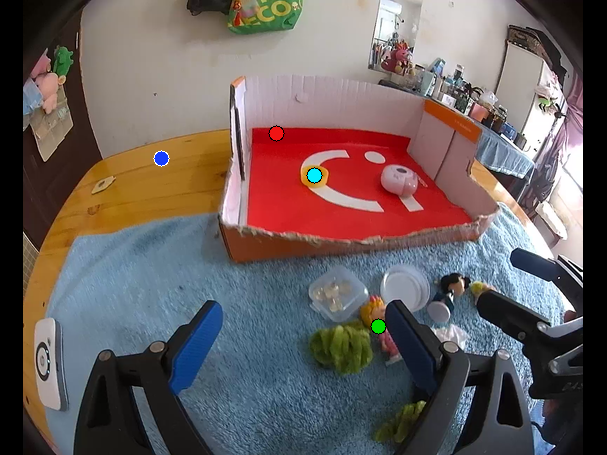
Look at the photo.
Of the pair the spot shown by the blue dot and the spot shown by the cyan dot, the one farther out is the spot shown by the blue dot.
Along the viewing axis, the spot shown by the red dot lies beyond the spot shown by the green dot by 14cm.
